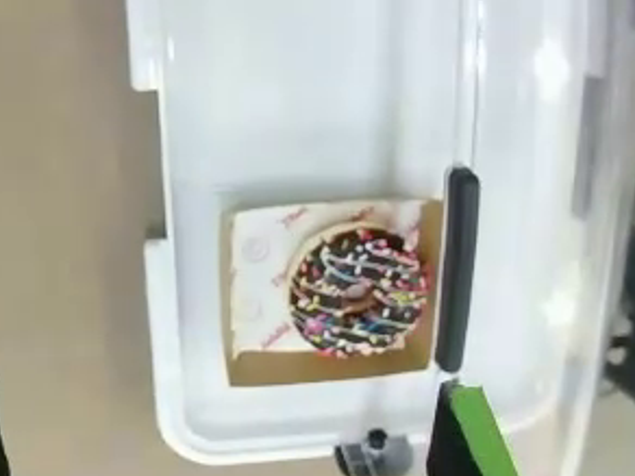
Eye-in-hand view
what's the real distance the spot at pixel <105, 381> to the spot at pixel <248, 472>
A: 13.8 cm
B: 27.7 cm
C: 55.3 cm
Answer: A: 13.8 cm
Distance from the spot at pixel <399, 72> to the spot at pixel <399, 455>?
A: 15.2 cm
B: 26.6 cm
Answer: B: 26.6 cm
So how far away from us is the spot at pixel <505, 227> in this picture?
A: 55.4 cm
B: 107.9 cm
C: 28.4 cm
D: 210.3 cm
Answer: A: 55.4 cm
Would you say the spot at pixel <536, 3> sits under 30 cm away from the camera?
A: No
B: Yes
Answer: A: No
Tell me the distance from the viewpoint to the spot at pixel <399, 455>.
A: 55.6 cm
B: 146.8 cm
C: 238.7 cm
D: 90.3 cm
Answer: A: 55.6 cm
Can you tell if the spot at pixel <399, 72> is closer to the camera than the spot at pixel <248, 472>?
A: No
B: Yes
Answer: B: Yes
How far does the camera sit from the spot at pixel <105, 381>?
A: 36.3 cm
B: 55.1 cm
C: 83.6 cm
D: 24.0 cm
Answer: B: 55.1 cm
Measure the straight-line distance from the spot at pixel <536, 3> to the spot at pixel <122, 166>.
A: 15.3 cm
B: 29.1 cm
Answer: B: 29.1 cm
